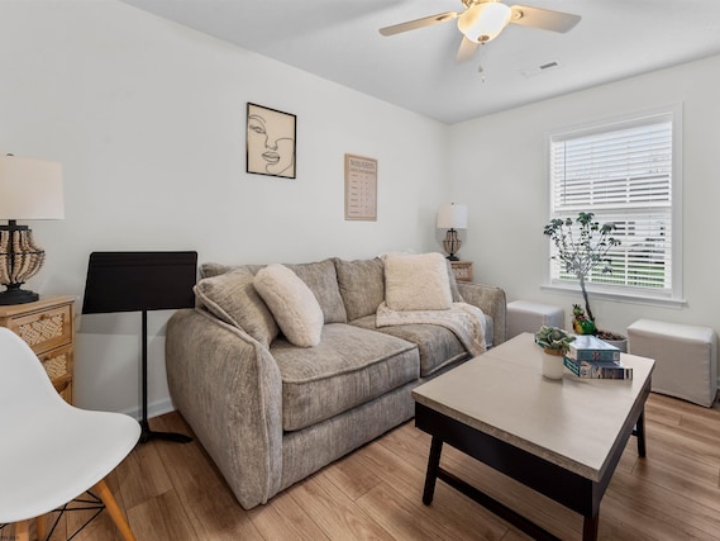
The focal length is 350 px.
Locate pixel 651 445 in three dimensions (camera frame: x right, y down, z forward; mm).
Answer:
(1553, 930, 1847)

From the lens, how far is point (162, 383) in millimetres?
2261

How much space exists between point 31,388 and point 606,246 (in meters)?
3.79

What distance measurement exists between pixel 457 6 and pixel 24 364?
8.41 ft

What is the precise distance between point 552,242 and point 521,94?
4.53ft

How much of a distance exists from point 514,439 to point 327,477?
0.93 metres

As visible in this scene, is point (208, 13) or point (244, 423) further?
point (208, 13)

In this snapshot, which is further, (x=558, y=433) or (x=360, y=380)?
(x=360, y=380)

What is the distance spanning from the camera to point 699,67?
2.50 metres

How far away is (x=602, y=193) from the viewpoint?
304cm

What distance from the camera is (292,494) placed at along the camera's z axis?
1.53 metres

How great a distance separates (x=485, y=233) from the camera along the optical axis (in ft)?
12.5

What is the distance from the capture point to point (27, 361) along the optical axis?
1262 mm

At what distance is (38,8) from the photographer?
70.2 inches

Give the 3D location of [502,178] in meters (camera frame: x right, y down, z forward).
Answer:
(1.49, -0.96, 3.65)

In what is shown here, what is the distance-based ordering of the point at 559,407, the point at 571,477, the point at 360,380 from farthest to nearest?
1. the point at 360,380
2. the point at 559,407
3. the point at 571,477

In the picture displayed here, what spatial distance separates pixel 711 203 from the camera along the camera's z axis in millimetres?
2499

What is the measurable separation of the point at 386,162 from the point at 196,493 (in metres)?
2.93

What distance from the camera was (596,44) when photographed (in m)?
2.31

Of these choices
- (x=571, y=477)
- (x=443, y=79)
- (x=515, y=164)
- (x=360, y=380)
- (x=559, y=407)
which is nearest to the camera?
(x=571, y=477)

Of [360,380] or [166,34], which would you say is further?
[166,34]

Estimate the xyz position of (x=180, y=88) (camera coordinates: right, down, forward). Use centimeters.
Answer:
(-110, -112, 221)

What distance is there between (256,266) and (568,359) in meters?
1.87
